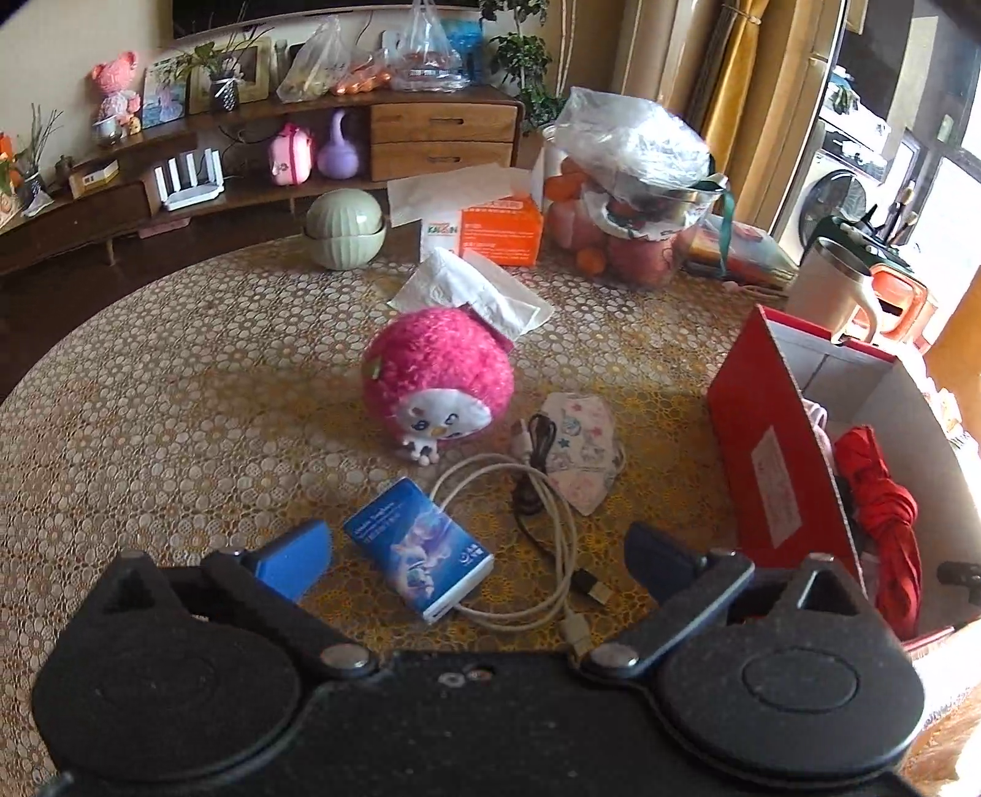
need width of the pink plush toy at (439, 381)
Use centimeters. 9.7
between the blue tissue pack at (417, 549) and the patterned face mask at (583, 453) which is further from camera patterned face mask
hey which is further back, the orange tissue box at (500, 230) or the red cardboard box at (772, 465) orange tissue box
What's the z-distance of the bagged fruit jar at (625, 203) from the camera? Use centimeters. 44.4
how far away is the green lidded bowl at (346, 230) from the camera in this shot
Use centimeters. 42.0
